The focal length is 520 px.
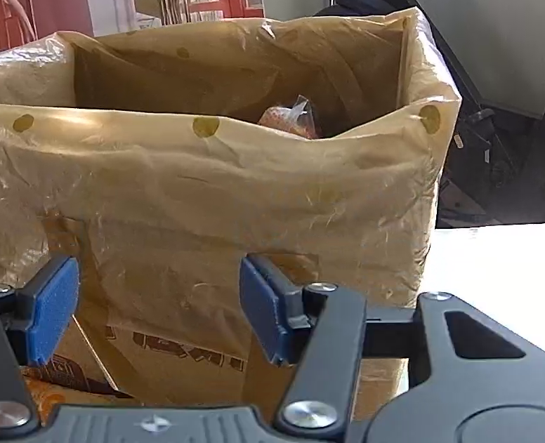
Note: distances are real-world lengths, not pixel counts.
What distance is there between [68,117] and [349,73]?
21.4 centimetres

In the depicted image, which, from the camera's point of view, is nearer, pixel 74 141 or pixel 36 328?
pixel 36 328

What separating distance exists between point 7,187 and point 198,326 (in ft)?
0.39

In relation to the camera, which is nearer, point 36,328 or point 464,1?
point 36,328

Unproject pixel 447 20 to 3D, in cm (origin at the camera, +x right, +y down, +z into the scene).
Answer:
(48.6, -50.6, 127.3)

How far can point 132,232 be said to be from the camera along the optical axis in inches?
9.05

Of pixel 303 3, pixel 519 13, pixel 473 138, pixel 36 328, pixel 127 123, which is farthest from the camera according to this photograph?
pixel 303 3

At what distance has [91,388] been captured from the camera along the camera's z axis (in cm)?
32.6

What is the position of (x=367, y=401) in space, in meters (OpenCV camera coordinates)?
(0.046, 0.082, 0.227)

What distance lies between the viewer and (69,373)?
326 millimetres

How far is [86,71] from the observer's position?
1.336 feet

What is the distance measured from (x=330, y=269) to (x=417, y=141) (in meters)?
0.06

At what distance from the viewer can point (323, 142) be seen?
7.17 inches

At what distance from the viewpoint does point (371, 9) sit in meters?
1.12

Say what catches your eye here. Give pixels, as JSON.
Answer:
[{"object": "orange snack packet", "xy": [290, 118]}]

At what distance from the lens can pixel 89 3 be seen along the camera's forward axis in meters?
0.84

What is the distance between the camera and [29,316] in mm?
91

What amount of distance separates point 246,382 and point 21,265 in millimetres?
141
